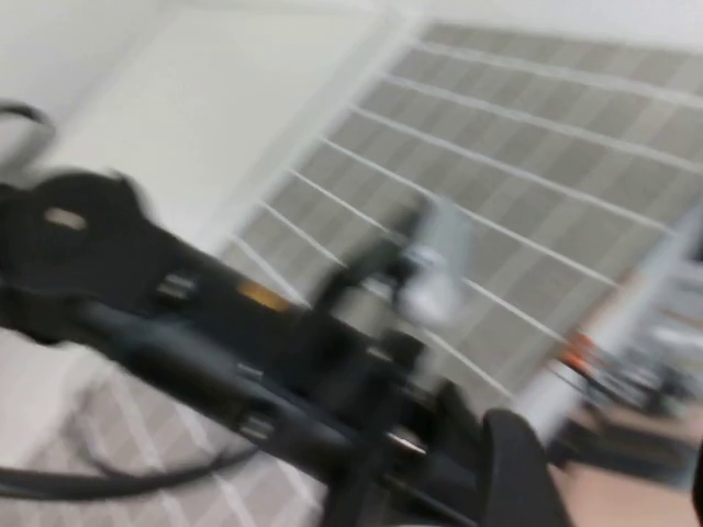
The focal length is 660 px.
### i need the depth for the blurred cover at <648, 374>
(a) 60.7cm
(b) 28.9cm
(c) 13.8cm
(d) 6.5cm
b

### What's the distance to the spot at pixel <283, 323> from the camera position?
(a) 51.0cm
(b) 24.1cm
b

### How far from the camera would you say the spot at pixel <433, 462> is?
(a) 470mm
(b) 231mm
b

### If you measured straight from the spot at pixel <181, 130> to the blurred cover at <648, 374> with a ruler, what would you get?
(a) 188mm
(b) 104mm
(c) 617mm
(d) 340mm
c

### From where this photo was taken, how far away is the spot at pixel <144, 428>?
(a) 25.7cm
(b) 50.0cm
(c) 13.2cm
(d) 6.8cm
b

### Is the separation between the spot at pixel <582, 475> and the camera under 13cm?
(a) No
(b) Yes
a

